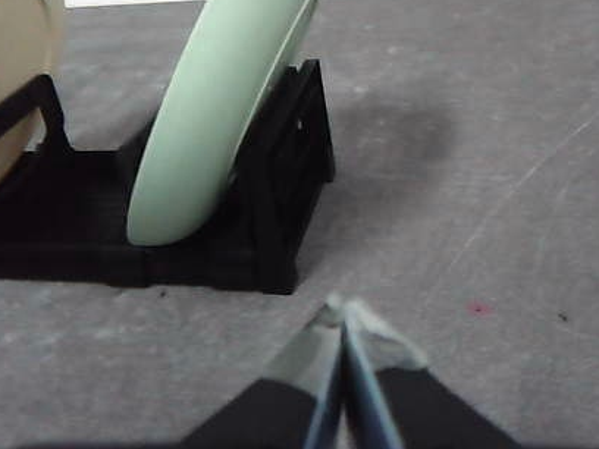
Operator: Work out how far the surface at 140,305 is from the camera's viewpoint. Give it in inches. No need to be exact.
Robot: 14 in.
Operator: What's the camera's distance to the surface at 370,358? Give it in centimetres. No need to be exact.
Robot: 10 cm.
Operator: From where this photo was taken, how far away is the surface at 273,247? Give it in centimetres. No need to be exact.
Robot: 32 cm.
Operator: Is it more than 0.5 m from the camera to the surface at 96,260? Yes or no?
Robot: No.
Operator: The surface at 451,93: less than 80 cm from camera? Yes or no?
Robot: Yes.
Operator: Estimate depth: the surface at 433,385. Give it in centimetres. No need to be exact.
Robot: 10 cm.
